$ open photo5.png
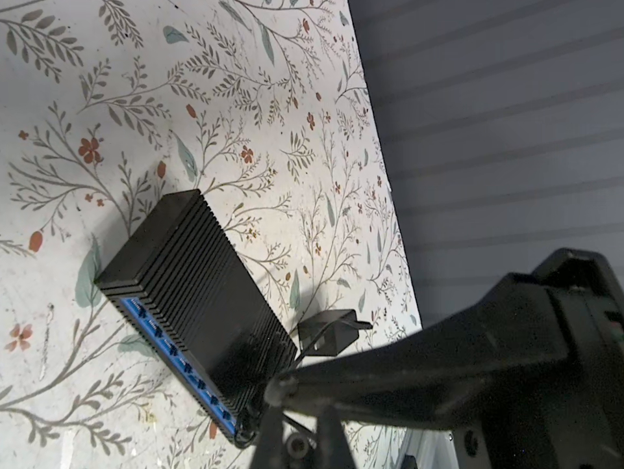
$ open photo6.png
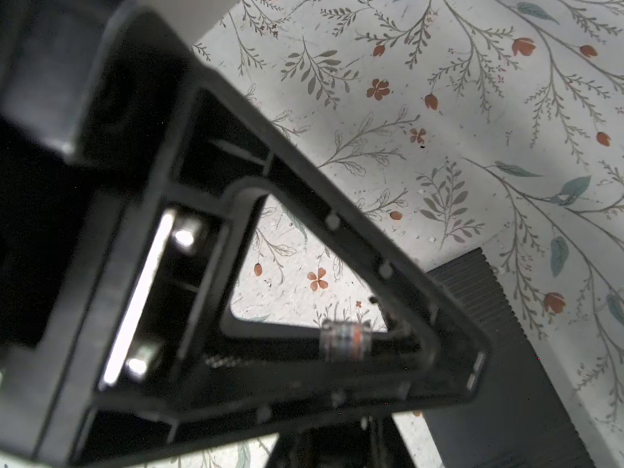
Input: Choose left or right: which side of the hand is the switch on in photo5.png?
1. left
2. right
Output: 1.
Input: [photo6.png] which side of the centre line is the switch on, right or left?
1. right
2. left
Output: 1.
